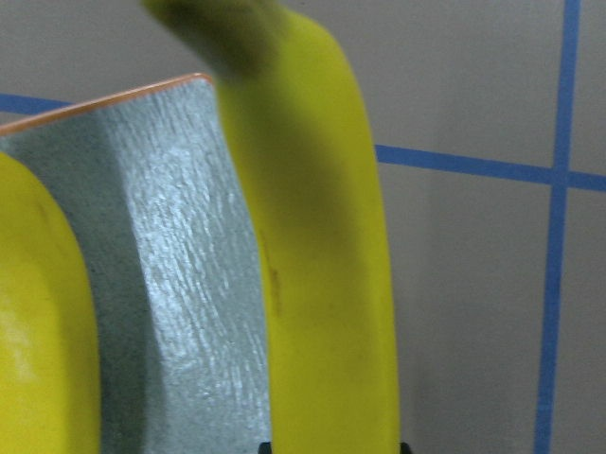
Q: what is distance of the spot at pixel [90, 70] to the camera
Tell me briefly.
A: It's 25.0 cm away.
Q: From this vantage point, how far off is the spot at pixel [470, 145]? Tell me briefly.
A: Depth: 26.4 cm.
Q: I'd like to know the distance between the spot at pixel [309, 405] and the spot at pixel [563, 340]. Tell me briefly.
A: My estimate is 20.8 cm.
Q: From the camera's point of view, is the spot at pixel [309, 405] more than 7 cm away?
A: Yes
